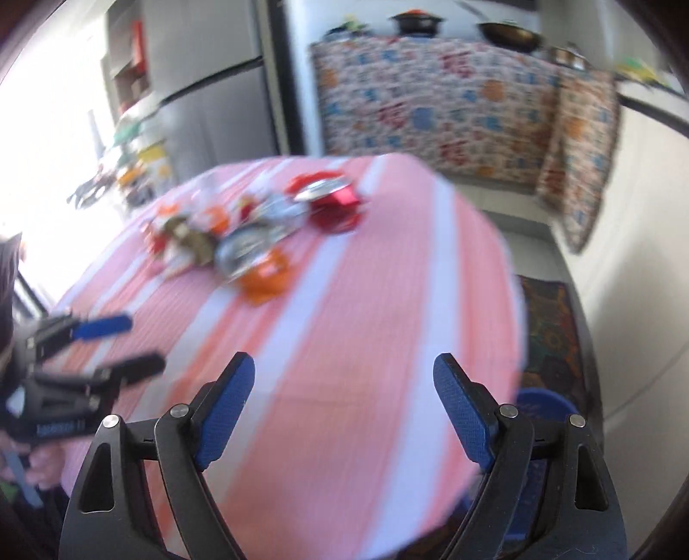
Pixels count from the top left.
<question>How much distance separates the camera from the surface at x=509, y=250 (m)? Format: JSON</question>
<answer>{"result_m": 0.943}</answer>
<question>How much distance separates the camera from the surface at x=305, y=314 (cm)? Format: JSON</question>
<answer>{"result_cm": 20.6}</answer>
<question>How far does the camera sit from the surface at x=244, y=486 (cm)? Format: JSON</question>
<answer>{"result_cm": 11.3}</answer>
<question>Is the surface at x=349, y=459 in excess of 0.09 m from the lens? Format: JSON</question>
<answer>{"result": true}</answer>
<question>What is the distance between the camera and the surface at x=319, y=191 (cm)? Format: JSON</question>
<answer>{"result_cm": 26.1}</answer>
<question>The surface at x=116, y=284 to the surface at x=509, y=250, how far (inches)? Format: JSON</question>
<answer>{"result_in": 47.8}</answer>
